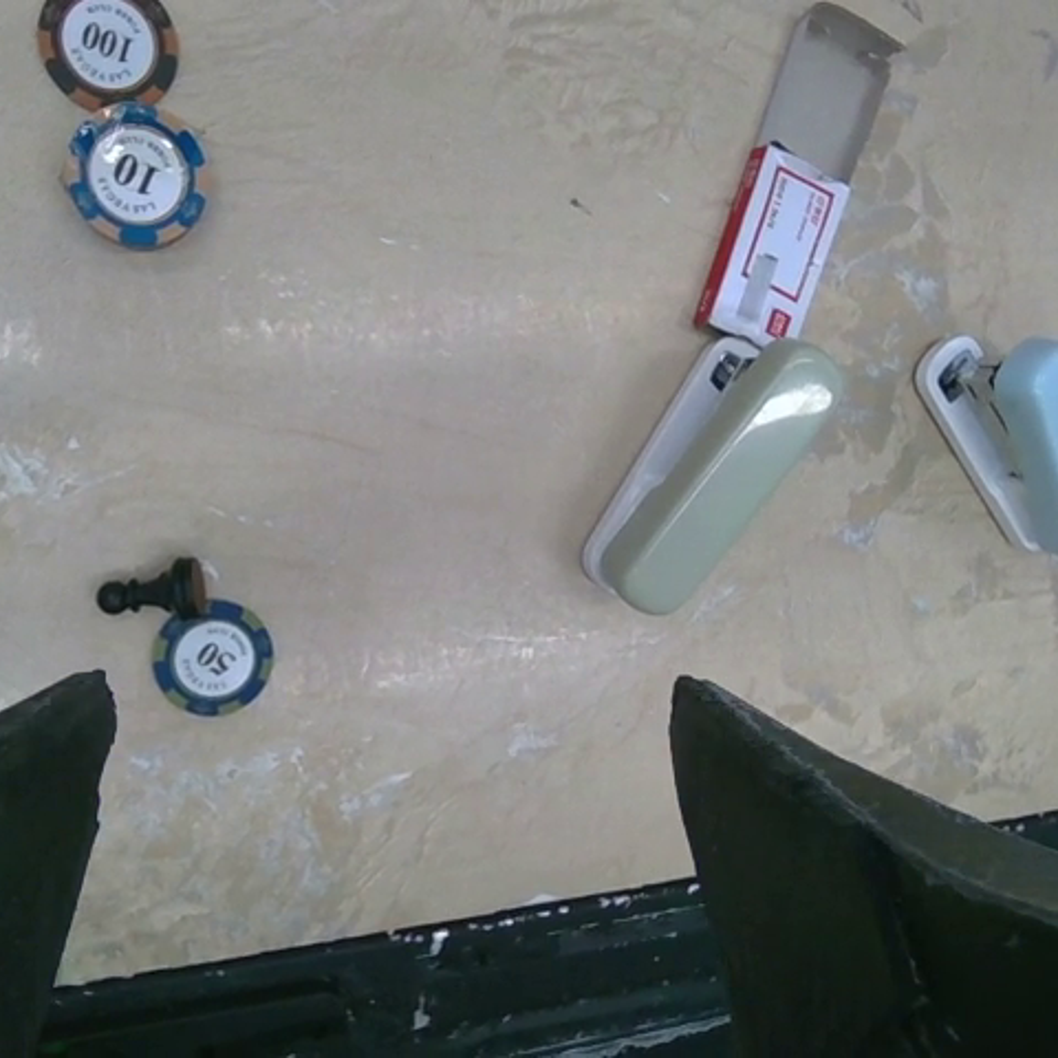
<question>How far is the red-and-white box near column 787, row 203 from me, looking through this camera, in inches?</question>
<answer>13.5 inches</answer>
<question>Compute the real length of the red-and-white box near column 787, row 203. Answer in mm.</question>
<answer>67 millimetres</answer>
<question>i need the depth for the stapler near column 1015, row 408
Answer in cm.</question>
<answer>34.7 centimetres</answer>
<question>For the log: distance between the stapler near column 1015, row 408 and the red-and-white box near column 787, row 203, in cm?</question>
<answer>11.3 centimetres</answer>
